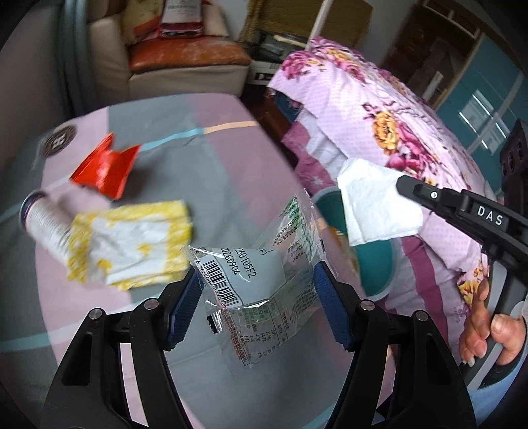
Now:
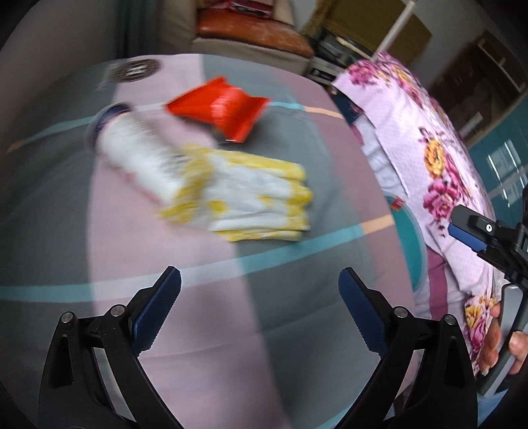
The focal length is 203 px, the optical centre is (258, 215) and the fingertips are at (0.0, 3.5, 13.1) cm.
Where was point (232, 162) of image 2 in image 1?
[112, 220]
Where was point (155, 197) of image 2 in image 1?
[63, 266]
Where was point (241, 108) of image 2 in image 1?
[115, 167]
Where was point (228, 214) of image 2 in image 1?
[114, 268]
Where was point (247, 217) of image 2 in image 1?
[130, 268]
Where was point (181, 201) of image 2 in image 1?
[73, 267]
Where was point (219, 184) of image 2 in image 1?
[101, 245]
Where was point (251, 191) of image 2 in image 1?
[130, 244]
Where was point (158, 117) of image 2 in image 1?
[67, 191]
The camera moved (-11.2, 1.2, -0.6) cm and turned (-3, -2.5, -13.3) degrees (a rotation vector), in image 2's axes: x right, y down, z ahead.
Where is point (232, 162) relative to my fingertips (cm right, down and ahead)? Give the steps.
Match in image 1: (112, 220)
Lens distortion: too large to triangulate
Depth ≈ 17.4 cm
Right of the camera ≈ -2.3 cm
Down from the camera ≈ -4.7 cm
Offset = (right, down, depth) - fingertips = (-2.3, -4.7, 17.4) - (0.0, 3.5, 13.1) = (-2.3, -8.2, 4.3) cm
Between the fingers? no
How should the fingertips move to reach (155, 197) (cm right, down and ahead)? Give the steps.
Match in image 1: (63, 266)
Lens distortion: too large to triangulate
Depth ≈ 13.6 cm
Right of the camera ≈ -7.6 cm
Down from the camera ≈ -1.3 cm
Offset = (right, down, depth) - fingertips = (-7.6, -1.3, 13.6) - (0.0, 3.5, 13.1) = (-7.6, -4.8, 0.5) cm
Between the fingers? no
